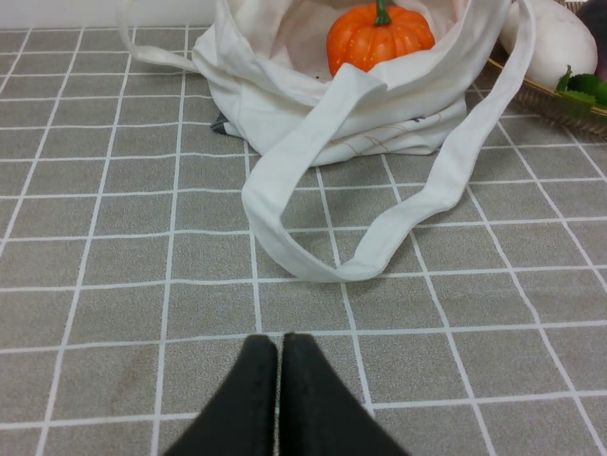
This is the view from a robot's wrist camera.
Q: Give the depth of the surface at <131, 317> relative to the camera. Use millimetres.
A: The depth is 284 millimetres.
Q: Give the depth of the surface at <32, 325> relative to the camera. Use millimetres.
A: The depth is 275 millimetres.
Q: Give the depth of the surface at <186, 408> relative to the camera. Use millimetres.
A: The depth is 250 millimetres.
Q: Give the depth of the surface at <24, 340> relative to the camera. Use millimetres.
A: The depth is 269 millimetres.
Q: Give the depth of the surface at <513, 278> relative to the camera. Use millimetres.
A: The depth is 322 millimetres.
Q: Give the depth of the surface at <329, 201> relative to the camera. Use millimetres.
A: The depth is 360 millimetres.
